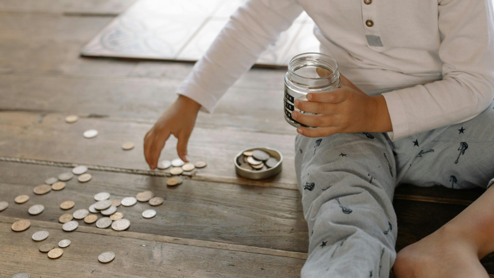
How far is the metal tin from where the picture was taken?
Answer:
approx. 42.3 inches
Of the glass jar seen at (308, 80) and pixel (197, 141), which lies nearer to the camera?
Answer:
the glass jar seen at (308, 80)
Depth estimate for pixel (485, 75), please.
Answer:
approx. 36.7 inches
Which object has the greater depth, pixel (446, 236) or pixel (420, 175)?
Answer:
pixel (420, 175)
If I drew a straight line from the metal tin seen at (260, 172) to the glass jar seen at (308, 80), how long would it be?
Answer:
approx. 8.1 inches
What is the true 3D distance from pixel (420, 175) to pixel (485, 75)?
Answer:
approx. 6.6 inches
